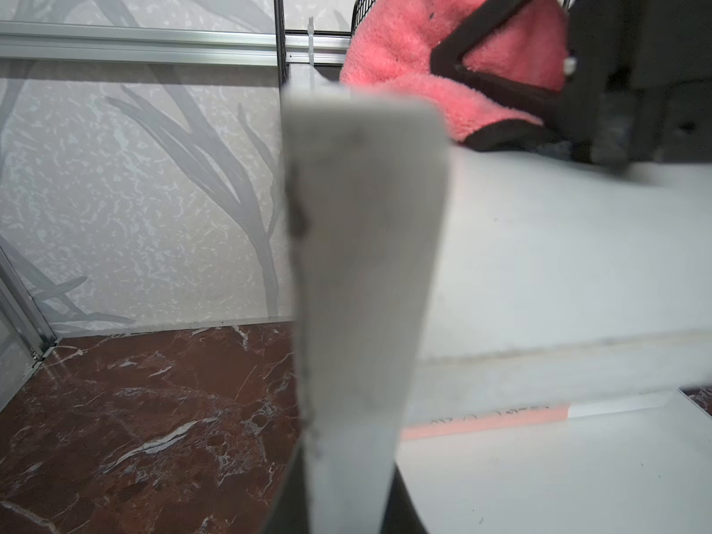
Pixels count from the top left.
Prompt: Would the point at (x=147, y=471) be farther from the viewpoint than the point at (x=692, y=247)? (Y/N)
Response: Y

Prompt: Can you tell how far the point at (x=126, y=181) is from the camera?
Response: 15.9 inches

Prompt: Taking the point at (x=459, y=86) as the closer one, how much farther is the point at (x=284, y=63)?
Response: 8.0 inches

